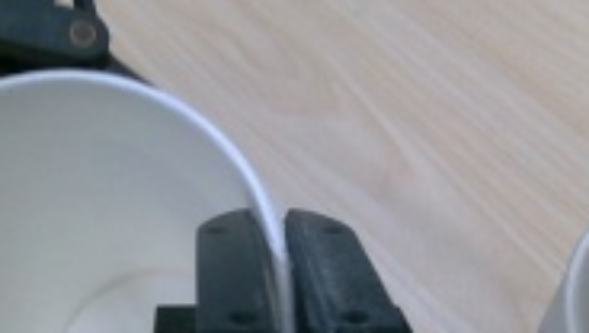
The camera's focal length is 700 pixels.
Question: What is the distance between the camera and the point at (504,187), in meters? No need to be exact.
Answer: 0.28 m.

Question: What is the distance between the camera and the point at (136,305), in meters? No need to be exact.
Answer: 0.15 m.

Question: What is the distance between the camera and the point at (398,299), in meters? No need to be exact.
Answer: 0.25 m.

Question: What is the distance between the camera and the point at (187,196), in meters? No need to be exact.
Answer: 0.12 m.

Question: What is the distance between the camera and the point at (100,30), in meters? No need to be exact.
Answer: 0.12 m.

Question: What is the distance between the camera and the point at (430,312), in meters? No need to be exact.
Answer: 0.25 m.

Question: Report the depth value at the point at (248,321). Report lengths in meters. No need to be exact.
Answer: 0.08 m.

